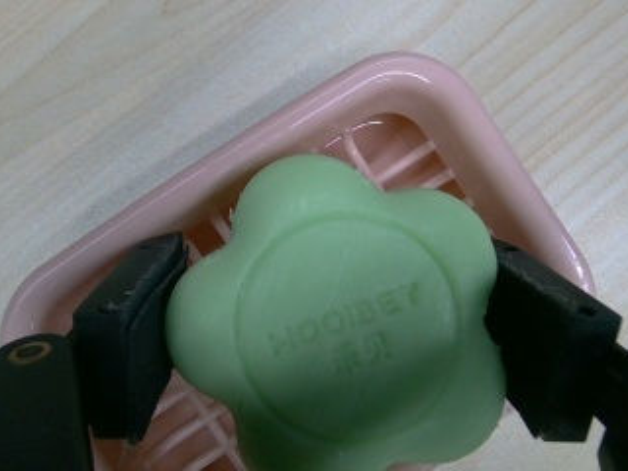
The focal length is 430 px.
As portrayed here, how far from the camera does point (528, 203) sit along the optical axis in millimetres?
103

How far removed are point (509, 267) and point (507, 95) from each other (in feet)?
0.24

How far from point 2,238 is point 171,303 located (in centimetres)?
7.8

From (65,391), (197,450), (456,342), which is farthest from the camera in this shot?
(197,450)

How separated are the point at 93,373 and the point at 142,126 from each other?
8.0cm

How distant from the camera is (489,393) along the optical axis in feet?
0.26

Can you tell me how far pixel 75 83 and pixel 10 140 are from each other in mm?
25

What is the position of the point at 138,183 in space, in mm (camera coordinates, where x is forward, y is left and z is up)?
(121, 51, 15)

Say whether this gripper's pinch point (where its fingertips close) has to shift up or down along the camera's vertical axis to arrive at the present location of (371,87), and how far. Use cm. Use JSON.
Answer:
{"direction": "up", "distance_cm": 4.3}

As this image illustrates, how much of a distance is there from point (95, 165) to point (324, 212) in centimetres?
8.2

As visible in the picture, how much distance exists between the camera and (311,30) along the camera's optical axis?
0.418 ft

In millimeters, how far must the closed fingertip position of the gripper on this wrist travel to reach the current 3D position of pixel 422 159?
41

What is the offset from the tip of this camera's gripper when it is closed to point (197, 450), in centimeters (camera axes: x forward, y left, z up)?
(0.4, 3.5, -5.3)

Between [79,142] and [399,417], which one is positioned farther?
[79,142]

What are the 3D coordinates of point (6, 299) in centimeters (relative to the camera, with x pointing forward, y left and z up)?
(11.7, 8.9, -1.8)

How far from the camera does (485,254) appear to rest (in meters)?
0.08

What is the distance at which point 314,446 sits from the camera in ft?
0.24

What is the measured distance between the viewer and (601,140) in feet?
0.45

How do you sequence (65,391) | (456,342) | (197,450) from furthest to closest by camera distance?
(197,450)
(456,342)
(65,391)

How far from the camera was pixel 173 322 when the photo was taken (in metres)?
0.07

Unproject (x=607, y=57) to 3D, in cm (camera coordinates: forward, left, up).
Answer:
(13.7, -9.0, 5.5)

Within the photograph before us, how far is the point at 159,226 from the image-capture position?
0.11 metres

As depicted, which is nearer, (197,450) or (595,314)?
(595,314)

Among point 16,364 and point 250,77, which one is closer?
point 16,364

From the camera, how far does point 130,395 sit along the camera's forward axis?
2.61 inches

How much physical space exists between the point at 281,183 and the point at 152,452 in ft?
0.30

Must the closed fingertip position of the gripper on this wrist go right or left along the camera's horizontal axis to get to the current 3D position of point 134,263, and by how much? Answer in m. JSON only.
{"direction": "left", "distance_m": 0.036}
